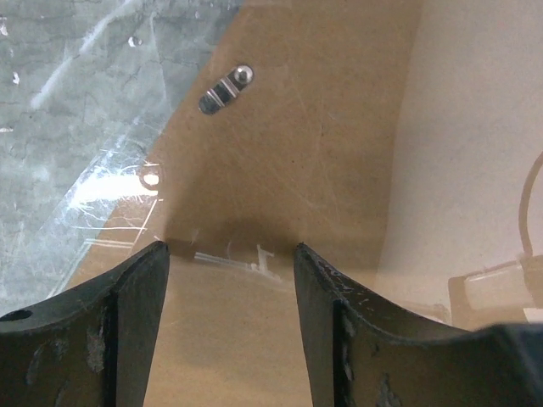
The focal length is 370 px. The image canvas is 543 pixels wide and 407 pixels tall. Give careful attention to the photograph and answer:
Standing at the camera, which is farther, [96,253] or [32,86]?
[96,253]

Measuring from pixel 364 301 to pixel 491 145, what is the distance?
0.09m

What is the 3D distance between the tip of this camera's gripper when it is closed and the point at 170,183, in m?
0.04

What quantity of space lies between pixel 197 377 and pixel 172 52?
15.3cm

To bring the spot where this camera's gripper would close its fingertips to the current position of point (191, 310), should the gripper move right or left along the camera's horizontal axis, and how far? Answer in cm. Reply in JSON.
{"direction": "left", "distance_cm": 2.0}

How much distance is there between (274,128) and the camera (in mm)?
136

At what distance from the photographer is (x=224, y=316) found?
0.554ft

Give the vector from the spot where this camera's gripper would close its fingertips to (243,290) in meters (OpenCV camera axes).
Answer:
(0.004, 0.021, 0.015)

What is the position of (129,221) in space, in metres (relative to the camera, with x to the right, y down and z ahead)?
(-0.059, 0.008, 0.149)

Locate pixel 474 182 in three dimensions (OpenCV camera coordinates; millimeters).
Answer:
(78, -8, 146)

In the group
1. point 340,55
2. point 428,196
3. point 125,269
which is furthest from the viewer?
point 428,196

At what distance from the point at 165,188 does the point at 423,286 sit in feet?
0.39

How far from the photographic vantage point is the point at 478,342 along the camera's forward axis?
1.54 inches

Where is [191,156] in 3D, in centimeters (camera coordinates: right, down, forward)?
(-3.1, -1.8, 13.9)

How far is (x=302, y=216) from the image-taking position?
15.0cm

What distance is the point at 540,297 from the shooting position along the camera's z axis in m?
0.17

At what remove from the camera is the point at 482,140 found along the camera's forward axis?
0.14 meters

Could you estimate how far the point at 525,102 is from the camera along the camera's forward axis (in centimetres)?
13.5

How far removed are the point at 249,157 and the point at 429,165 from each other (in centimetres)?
6.9

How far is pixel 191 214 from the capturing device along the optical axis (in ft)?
0.49

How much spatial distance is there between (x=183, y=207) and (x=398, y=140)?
0.09 metres

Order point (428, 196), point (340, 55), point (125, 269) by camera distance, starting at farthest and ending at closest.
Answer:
point (428, 196), point (340, 55), point (125, 269)

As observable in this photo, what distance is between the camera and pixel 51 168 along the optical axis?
5.49 inches

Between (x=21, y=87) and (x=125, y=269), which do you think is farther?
(x=21, y=87)

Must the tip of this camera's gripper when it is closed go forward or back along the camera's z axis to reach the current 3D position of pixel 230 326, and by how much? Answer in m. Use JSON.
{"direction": "forward", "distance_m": 0.023}

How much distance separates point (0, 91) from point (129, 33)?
0.05 m

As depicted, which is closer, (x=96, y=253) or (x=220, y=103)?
(x=220, y=103)
